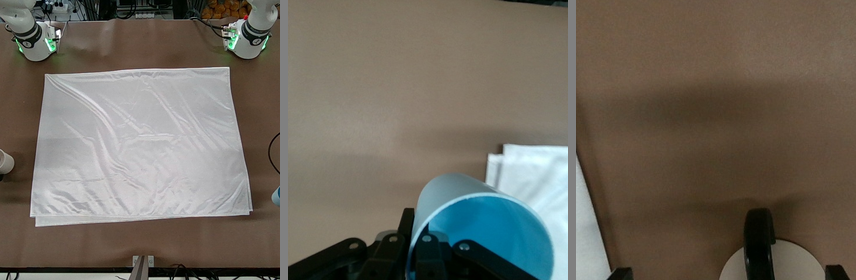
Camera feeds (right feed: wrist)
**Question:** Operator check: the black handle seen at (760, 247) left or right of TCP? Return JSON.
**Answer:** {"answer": "right"}

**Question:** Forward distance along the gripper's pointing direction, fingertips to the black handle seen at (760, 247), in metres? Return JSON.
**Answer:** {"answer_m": 0.029}

